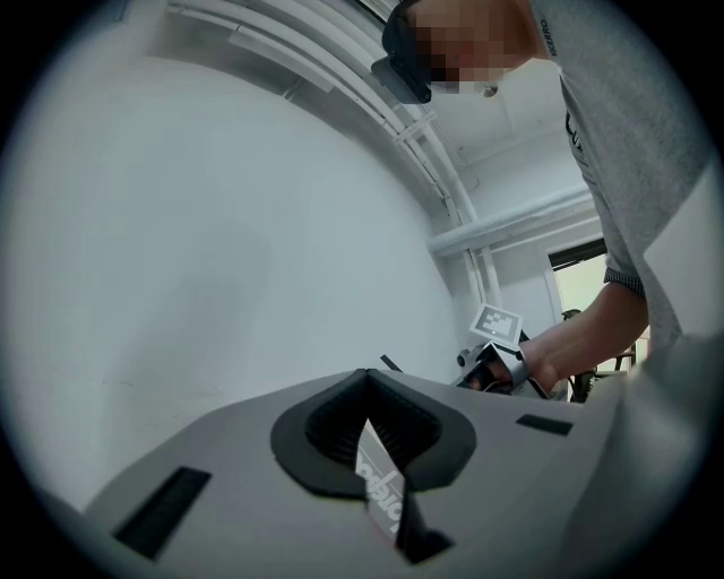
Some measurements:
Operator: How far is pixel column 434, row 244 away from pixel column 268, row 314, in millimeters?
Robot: Roughly 1732 millimeters
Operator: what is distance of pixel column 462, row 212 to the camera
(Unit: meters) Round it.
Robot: Roughly 1.80 meters
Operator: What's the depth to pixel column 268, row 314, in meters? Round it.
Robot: Roughly 0.51 meters
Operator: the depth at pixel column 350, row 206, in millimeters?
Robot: Roughly 983 millimeters
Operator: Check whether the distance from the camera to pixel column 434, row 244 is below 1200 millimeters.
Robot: No
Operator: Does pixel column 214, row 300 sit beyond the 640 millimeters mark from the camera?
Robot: No
